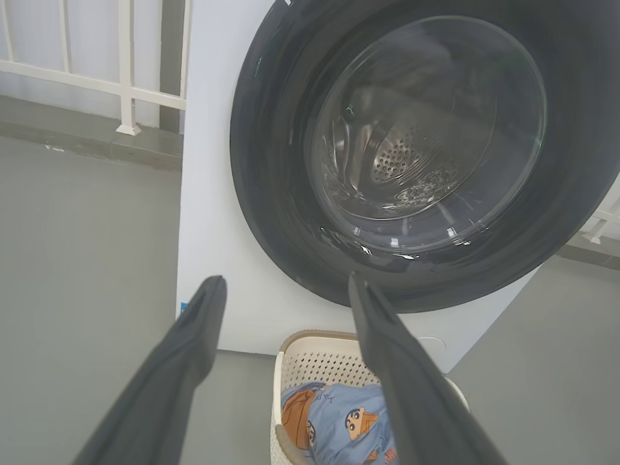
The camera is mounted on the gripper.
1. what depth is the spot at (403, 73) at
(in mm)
around 367 millimeters
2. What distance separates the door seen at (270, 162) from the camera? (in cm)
around 36.3 centimeters
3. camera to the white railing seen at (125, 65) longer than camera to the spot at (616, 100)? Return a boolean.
true
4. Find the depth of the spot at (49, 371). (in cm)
around 46.6 centimeters
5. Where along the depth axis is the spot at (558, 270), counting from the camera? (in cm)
around 128.9 centimeters
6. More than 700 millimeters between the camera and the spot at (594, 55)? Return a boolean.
false
